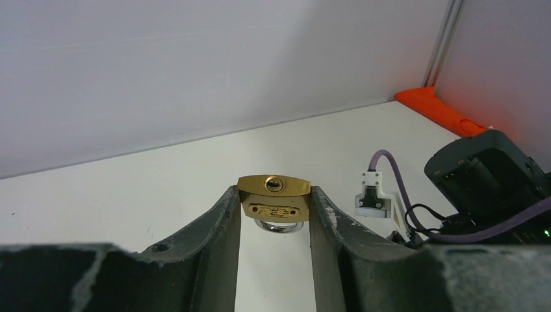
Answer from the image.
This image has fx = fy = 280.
**Question:** what is distance between point [358, 45] and point [283, 133]
I need it in centimeters. Just the number.
**Answer:** 30.5

**Question:** Distance of point [139, 99] from the lens, in centimeters? Just the number.
**Answer:** 61.0

**Question:** For the log: distance between point [290, 251] and point [99, 154], in centimeters? Just the number.
**Answer:** 50.4

